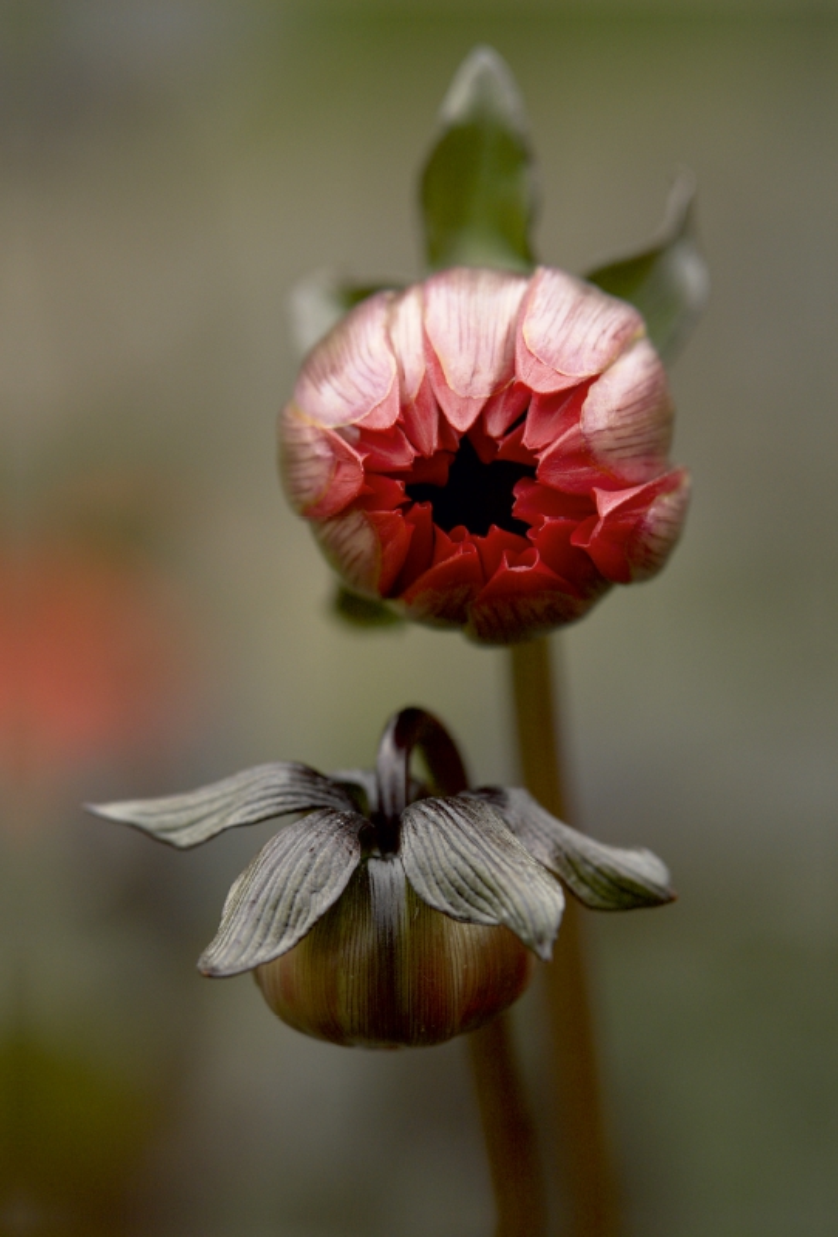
(1) How far does the pink petal @ column 413, row 371 lie from the point of view of this shot (mm)?
Solution: 114 millimetres
(2) what depth is the pointed leaf tip @ column 480, row 172 at
Answer in mm.
Solution: 143 millimetres
(3) What's the range from the camera to the curled sepal tip @ column 228, row 804 (mm)?
Solution: 116 millimetres
